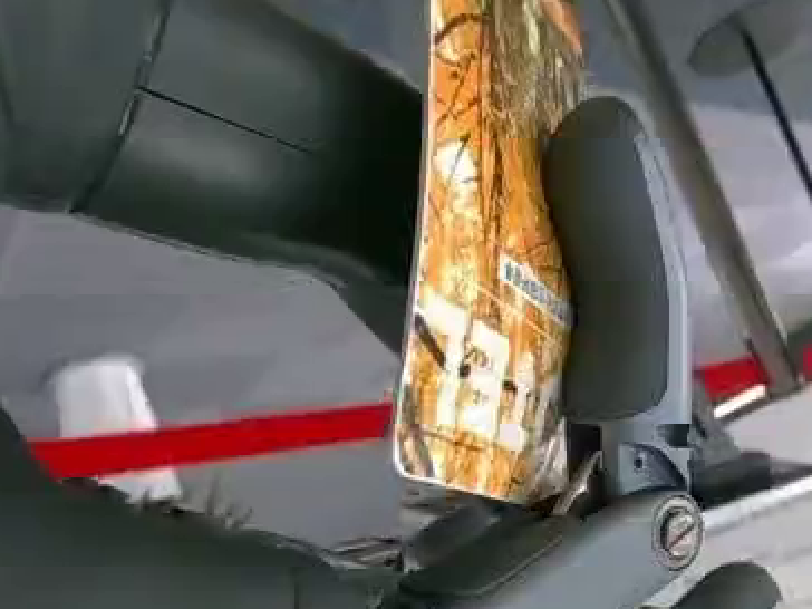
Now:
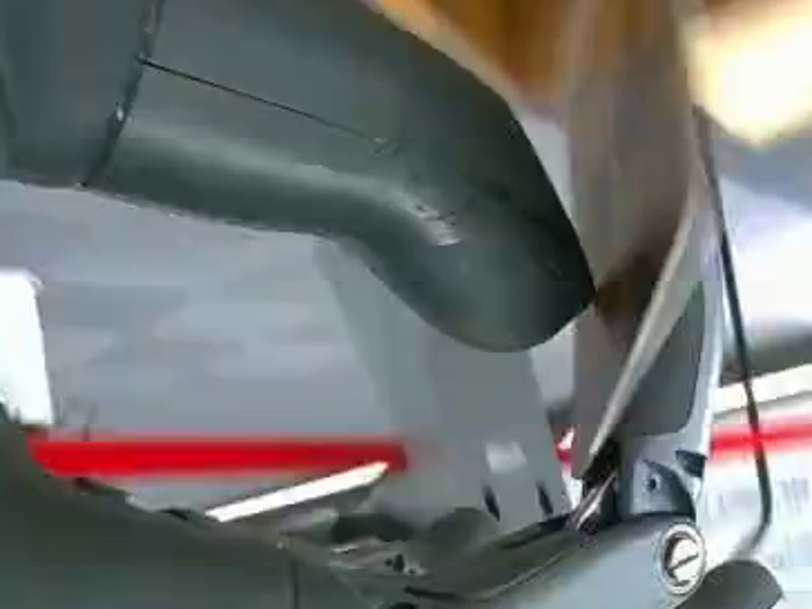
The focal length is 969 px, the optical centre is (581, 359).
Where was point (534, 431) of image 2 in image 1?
hidden
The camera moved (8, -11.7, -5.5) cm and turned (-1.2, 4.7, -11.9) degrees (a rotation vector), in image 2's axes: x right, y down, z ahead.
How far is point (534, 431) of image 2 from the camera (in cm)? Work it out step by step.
In image 1: hidden, so can't triangulate
Estimated depth ≈ 136.3 cm
